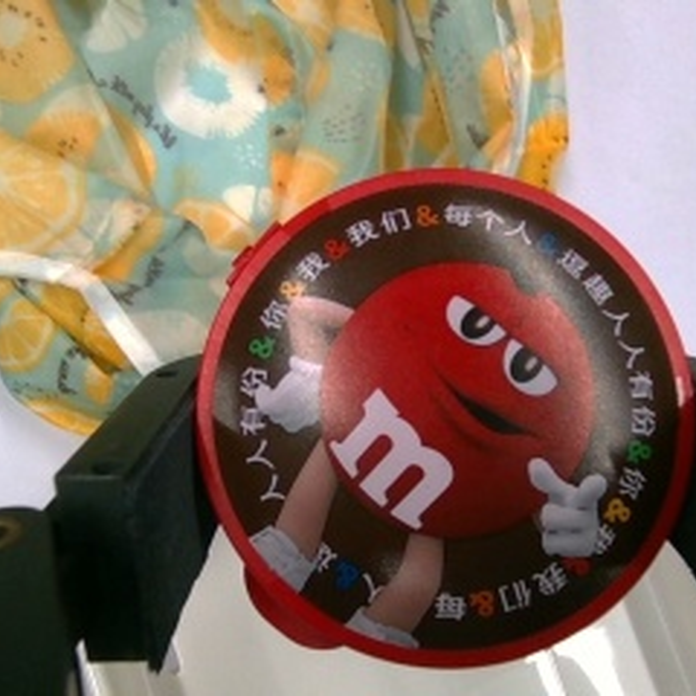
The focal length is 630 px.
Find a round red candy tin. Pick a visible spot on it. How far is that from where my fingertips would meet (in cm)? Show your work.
Where the fingertips would meet: at (425, 384), depth ≈ 11.2 cm
Round red candy tin: at (439, 421), depth ≈ 8.1 cm
Ahead = object depth − fingertip depth = 8.1 − 11.2 = -3.1 cm
Right of the fingertips ≈ -0.1 cm
Down from the fingertips ≈ 0.3 cm
Straight-line distance = √(ahead² + right² + down²) = √((-3.1)² + (-0.1)² + 0.3²) = 3.1 cm
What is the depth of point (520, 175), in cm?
25.2
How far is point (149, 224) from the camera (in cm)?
19.8
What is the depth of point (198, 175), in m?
0.25
